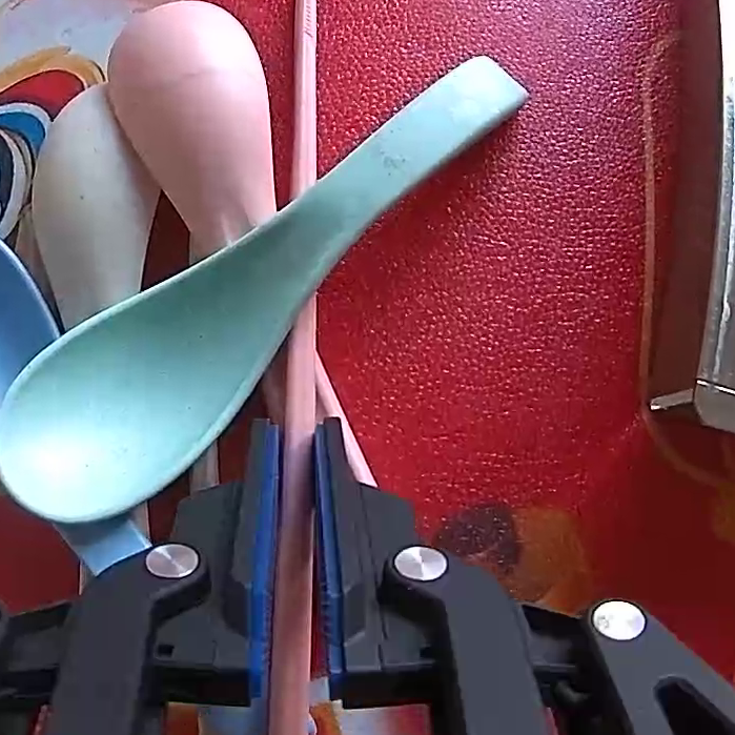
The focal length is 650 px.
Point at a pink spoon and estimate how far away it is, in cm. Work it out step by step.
Pixel: (183, 73)
Edges: (139, 155), (265, 77)
Span in the image = √((265 − 139)² + (155 − 77)²) = 148 px
Physical span ≈ 3.5 cm
Distance from the camera = focal length × physical span ÷ span in the image = 650 × 3.5 ÷ 148 = 15.4 cm
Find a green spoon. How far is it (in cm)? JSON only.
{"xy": [130, 395], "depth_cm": 12.5}
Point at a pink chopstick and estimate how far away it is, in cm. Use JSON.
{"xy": [294, 556], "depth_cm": 11.4}
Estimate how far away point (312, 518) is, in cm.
11.7
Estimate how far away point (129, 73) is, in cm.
14.9
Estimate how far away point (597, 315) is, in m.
0.14
